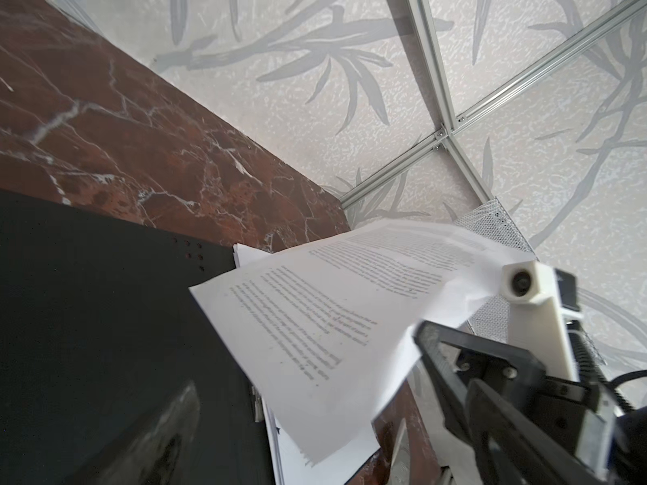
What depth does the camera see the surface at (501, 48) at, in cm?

62 cm

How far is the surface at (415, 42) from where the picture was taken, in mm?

547 mm

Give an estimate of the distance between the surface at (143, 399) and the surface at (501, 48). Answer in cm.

87 cm

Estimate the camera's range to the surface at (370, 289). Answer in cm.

22 cm

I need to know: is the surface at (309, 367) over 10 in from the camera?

no

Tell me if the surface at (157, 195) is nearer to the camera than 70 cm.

yes

